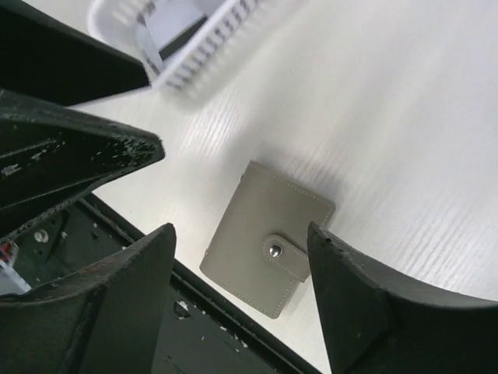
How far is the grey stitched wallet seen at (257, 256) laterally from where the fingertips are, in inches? right: 0.4 in
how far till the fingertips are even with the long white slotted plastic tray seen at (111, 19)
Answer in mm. about 212 mm
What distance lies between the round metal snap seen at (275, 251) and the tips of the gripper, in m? about 0.091 m
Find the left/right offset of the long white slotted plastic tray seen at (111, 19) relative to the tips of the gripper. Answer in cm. left: 11.9 cm
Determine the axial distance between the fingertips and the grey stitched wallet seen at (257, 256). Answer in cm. about 3.4 cm
